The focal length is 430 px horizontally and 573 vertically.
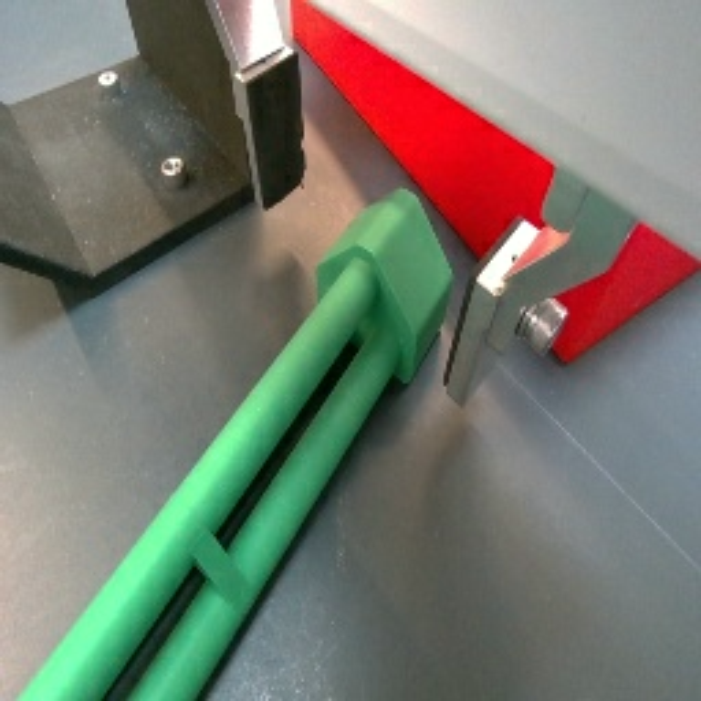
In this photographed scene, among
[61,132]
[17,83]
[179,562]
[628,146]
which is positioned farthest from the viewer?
[17,83]

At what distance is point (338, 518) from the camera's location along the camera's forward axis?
0.124 m

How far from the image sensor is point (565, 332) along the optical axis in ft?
0.480

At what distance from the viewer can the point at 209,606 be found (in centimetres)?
10.0

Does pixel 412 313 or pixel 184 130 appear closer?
pixel 412 313

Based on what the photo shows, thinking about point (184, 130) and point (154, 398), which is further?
point (184, 130)

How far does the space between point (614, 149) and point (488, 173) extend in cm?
10.1

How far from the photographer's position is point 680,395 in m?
0.147

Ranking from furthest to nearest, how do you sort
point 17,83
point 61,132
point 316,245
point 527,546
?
point 17,83 > point 61,132 > point 316,245 > point 527,546

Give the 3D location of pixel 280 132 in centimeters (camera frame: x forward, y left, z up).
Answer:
(15.8, 2.3, 6.1)

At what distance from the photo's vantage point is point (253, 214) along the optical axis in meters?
0.189

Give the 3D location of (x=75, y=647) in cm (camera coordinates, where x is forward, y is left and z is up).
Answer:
(8.1, 5.1, -4.3)

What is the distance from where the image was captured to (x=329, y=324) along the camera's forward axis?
0.389ft

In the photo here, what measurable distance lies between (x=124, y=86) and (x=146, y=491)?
17.9 centimetres

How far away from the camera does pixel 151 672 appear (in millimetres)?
95

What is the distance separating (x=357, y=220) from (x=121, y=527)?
0.101 m

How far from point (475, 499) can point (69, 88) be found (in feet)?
0.818

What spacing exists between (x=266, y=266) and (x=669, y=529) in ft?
0.494

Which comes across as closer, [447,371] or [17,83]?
[447,371]

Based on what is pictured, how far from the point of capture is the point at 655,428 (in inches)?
5.54

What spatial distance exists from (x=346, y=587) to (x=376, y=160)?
152 millimetres

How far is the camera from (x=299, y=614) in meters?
0.112

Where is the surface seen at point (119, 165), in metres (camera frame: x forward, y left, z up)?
(0.192, 0.101, 0.063)
